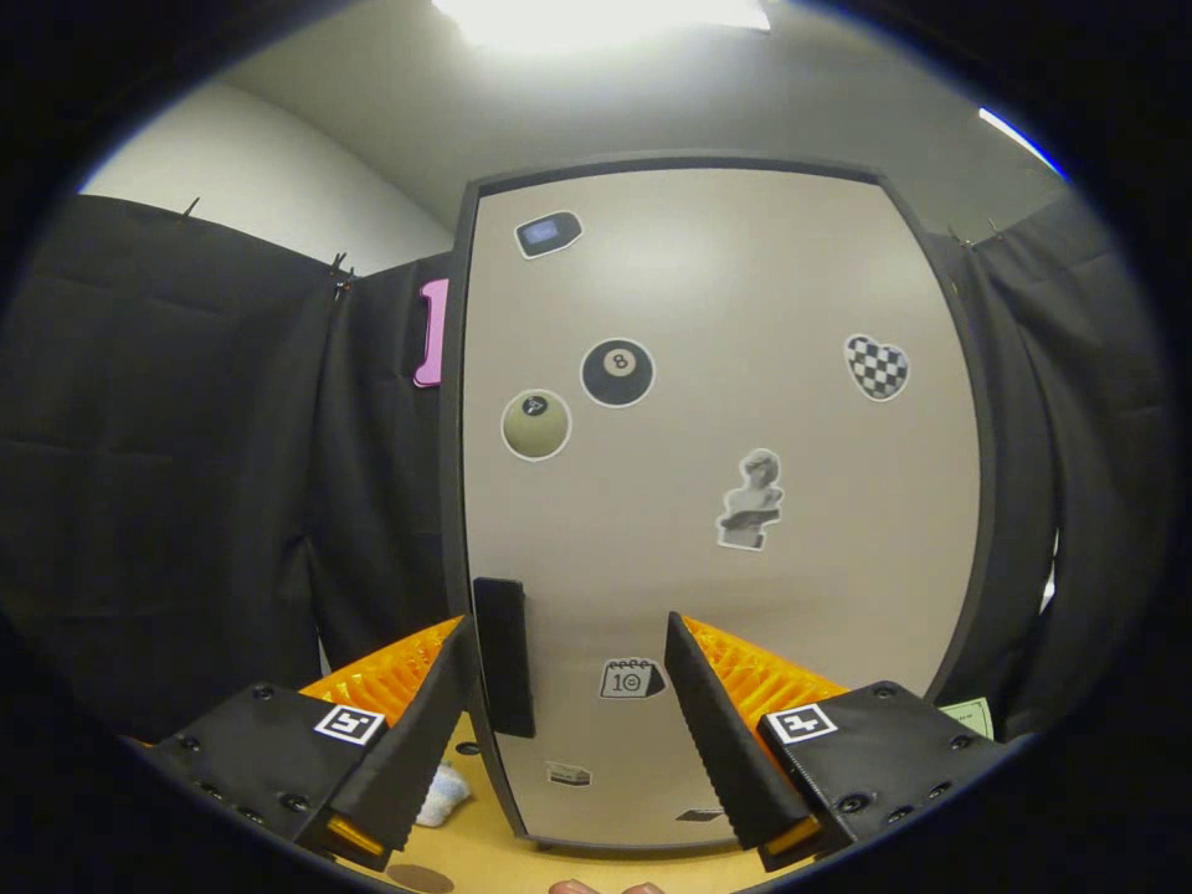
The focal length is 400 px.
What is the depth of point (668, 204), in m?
0.214
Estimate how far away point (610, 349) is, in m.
0.218
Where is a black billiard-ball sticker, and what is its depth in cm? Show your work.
Pixel: (616, 368)
Edges: (581, 373), (654, 373)
Apparent size = 654 - 581 = 73 px
True size: about 4.1 cm
Depth = focal length * true size / apparent size = 400 * 4.1 / 73 = 22.5 cm
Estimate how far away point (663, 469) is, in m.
0.210
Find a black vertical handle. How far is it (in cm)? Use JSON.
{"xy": [496, 594], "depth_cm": 20.9}
